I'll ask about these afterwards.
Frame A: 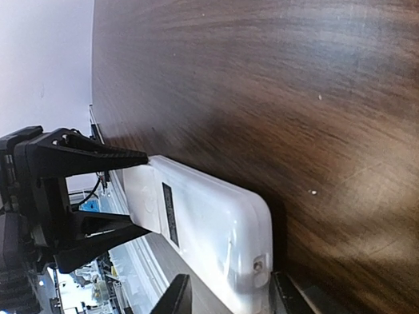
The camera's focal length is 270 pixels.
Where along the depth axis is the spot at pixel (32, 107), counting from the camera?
~63.5cm.
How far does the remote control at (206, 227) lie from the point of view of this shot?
~11.1cm.
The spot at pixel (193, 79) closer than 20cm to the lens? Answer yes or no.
Yes.
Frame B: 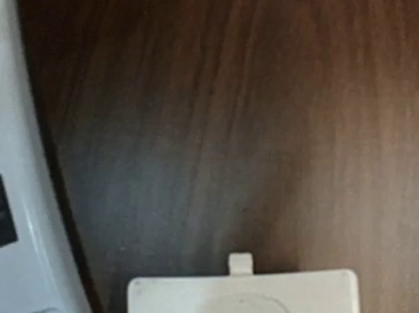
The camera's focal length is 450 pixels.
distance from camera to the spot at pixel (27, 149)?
~10.4cm.
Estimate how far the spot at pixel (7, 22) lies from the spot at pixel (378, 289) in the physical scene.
~12.4cm.
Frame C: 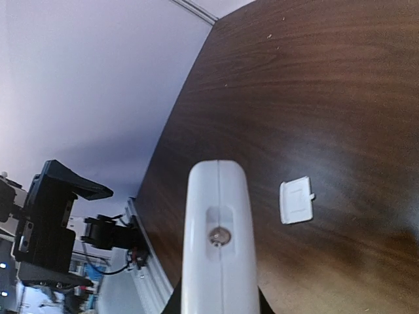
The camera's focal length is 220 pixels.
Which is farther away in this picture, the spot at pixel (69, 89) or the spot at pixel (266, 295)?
The spot at pixel (69, 89).
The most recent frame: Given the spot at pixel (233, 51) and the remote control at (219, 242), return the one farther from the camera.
The spot at pixel (233, 51).
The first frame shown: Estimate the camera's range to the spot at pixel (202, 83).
~13.7cm.
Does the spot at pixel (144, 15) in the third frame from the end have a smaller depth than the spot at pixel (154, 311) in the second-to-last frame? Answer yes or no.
No.
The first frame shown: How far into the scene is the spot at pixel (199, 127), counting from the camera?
~14.6cm.
